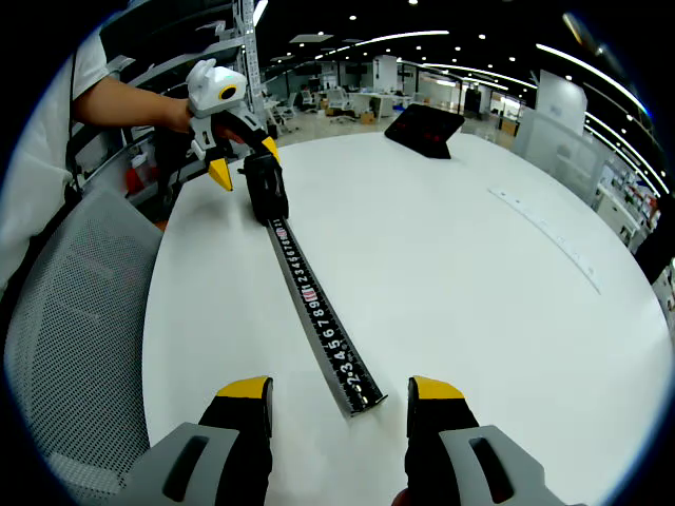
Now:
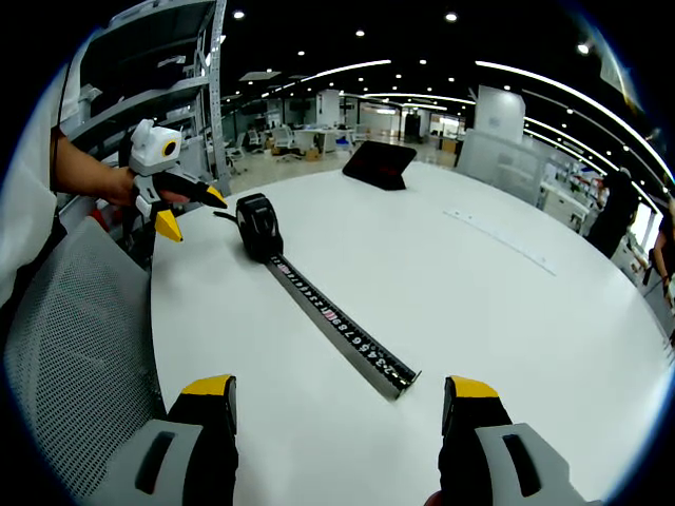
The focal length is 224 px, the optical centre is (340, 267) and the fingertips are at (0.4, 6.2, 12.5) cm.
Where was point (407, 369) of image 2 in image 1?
[374, 386]
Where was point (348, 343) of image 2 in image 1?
[316, 334]
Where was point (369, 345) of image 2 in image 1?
[341, 342]
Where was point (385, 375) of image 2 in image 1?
[345, 387]
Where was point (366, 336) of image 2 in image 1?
[340, 330]
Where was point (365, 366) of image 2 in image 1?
[327, 368]
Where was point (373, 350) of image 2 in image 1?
[343, 350]
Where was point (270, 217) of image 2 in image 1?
[273, 177]
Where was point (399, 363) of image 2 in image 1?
[367, 374]
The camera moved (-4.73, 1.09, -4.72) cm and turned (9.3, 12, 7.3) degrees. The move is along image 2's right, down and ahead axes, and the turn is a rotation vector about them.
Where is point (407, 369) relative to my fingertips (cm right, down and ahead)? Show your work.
In image 1: (374, 386)
Lens distortion: noticeable, but triangulation still works here
With the camera's turn undone = (374, 386) rotated by (-9.3, -12, -7.3) degrees = (347, 432)
Shift in y = 432 - 369 = 63 px
Pixels from centre = 432 - 267 = 165 px
Depth = (focal length × move down - pixels from centre × move ahead) / shift = (224 × 1.09 - 165 × (-4.72)) / 63 = (244.16 - (-778.8)) / 63 = 1022.96 / 63 = 16.2 cm
Right of the camera ≈ 5.4 cm
Down from the camera ≈ 8.3 cm
Offset = (right, down, depth) - fingertips = (5.4, 8.3, 16.2) - (0.4, 6.2, 12.5) = (5.0, 2.1, 3.7) cm
Between the fingers? no
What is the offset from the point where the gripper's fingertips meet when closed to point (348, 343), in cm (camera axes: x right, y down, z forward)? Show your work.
In image 1: (316, 334)
Lens distortion: small
With the camera's turn undone = (316, 334) rotated by (-9.3, -12, -7.3) degrees = (276, 386)
Shift in x = 276 - 348 = -72 px
Pixels from centre = 276 - 340 = -64 px
Depth = (focal length × move right - pixels from centre × move ahead) / shift = (224 × (-4.73) - (-64) × (-4.72)) / (-72) = (-1059.52 - 302.08) / (-72) = -1361.6 / (-72) = 18.9 cm
Right of the camera ≈ 0.7 cm
Down from the camera ≈ 6.6 cm
Offset = (right, down, depth) - fingertips = (0.7, 6.6, 18.9) - (0.4, 6.2, 12.5) = (0.3, 0.4, 6.4) cm
Between the fingers? no
